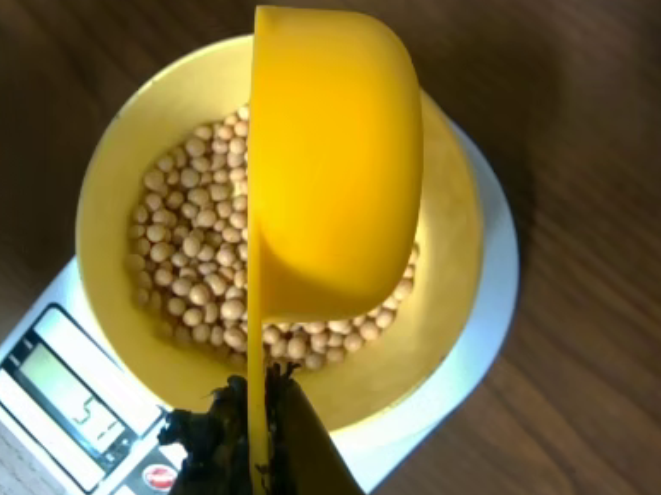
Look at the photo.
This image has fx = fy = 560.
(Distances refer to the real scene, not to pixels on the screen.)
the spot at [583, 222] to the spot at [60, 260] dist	23 centimetres
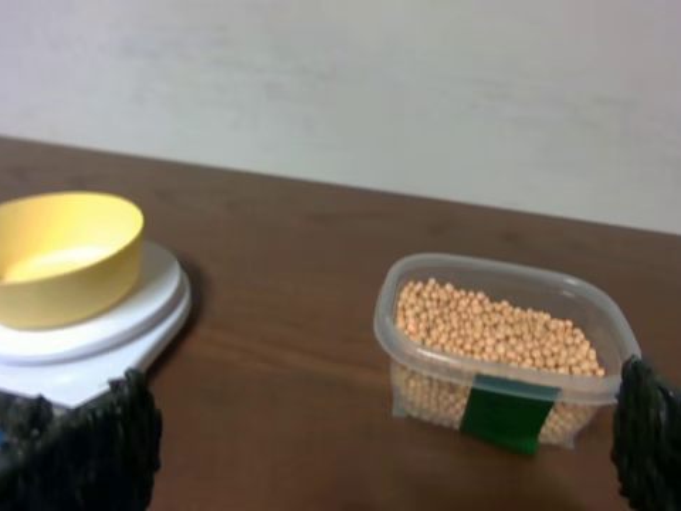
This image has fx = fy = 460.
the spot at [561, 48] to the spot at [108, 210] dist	48 centimetres
